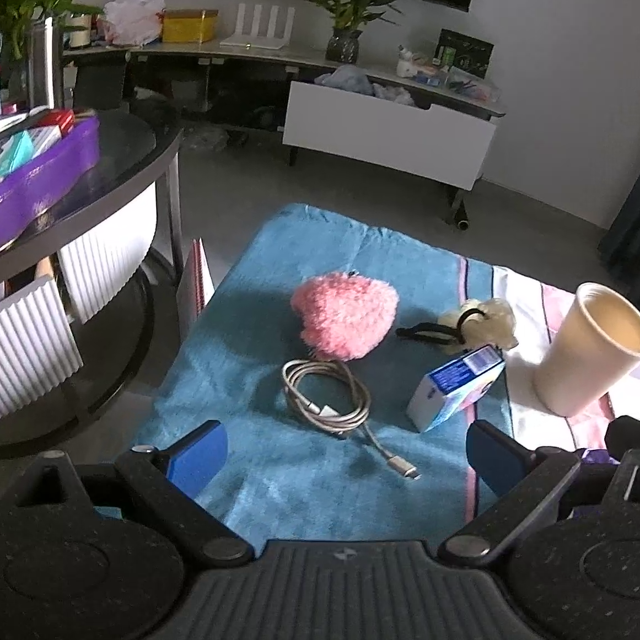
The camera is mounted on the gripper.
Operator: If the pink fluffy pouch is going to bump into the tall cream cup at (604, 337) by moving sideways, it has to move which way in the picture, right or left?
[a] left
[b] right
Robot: b
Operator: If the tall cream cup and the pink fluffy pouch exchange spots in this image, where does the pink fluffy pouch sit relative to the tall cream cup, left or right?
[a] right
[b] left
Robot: a
